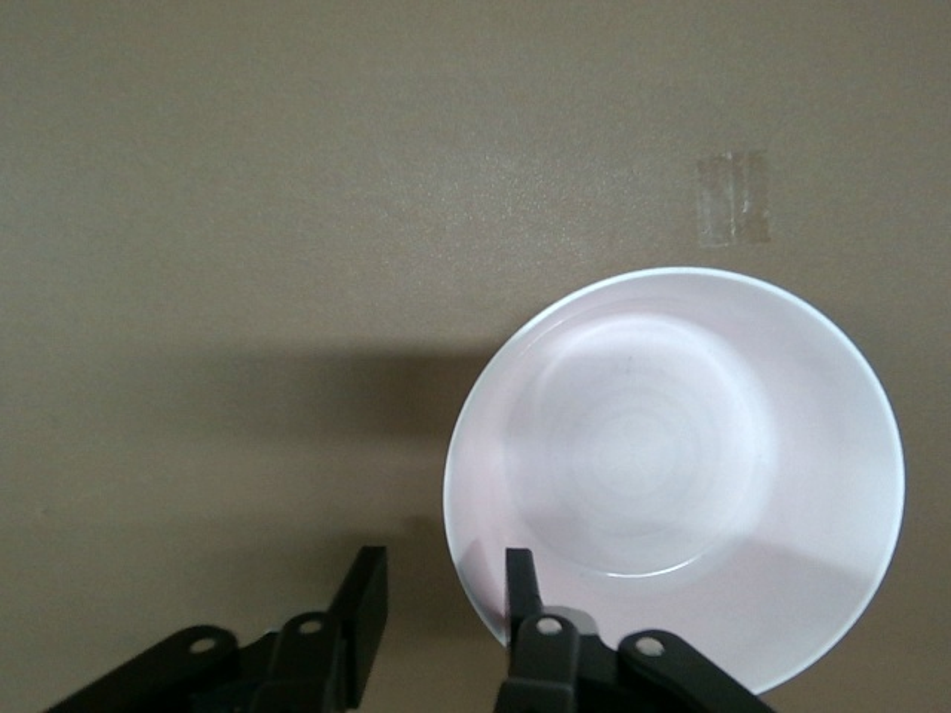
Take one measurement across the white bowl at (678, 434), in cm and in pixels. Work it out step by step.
Physical size ≈ 11.9 cm
Edges: (457, 425), (901, 513)
Size in pixels = √((901 − 457)² + (513 − 425)²) = 453 px
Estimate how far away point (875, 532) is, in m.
0.15
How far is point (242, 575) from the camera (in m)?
0.20
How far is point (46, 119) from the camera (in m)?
0.18
